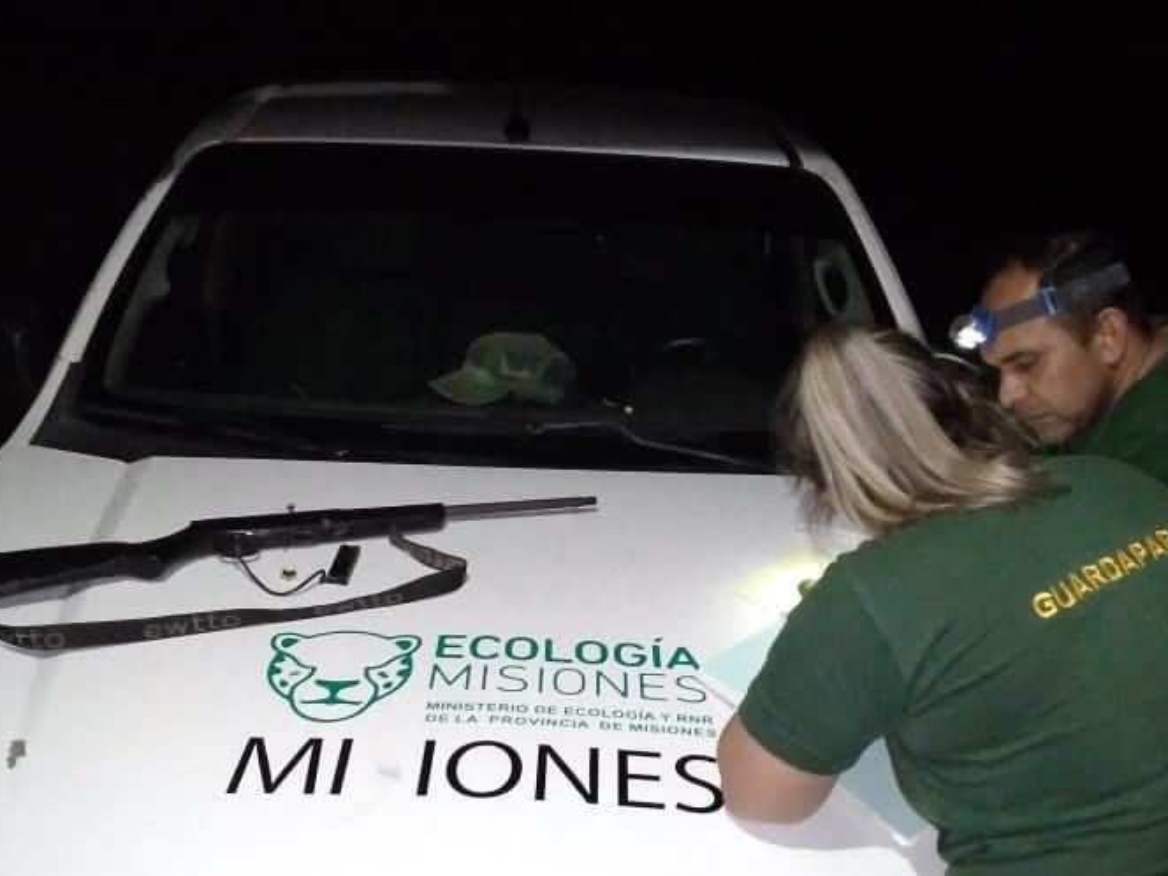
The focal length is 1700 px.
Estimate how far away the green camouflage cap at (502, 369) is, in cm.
320.7
